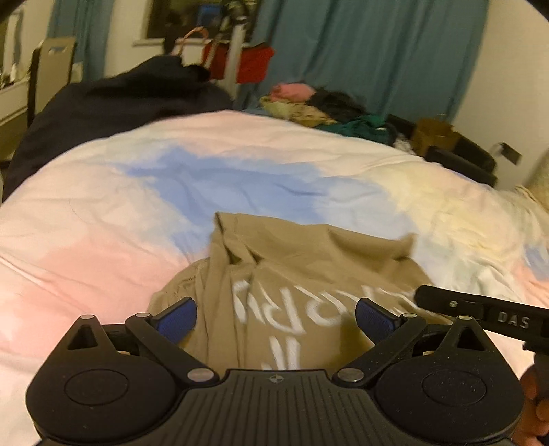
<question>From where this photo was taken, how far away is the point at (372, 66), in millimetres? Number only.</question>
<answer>1294</answer>
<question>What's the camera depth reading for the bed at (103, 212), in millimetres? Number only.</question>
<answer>246</answer>
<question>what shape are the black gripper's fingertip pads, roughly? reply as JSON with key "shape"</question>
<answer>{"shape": "round"}</answer>
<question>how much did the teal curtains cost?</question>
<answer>can't tell from a photo</answer>
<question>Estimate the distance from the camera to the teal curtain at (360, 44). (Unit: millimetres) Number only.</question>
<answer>1177</answer>
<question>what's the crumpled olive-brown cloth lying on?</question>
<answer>the pastel-patterned bedding</answer>
